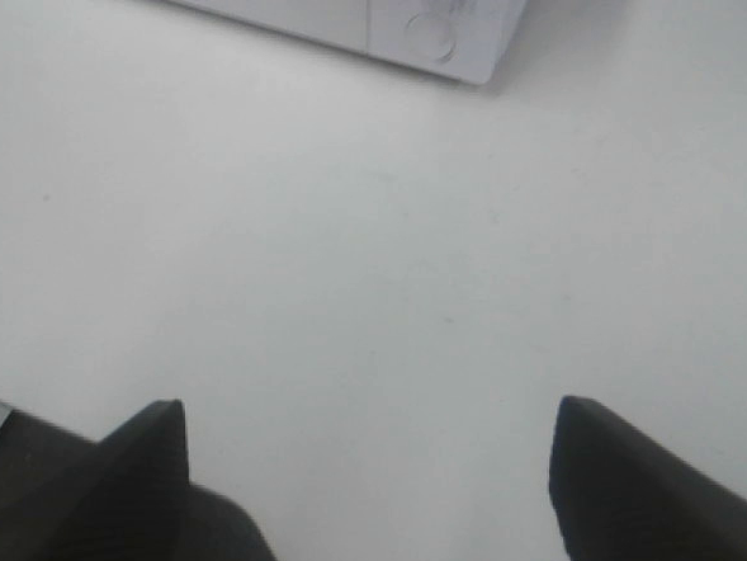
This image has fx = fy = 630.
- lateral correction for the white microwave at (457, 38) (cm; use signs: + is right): +7.0
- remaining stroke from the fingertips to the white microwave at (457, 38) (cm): 36.6
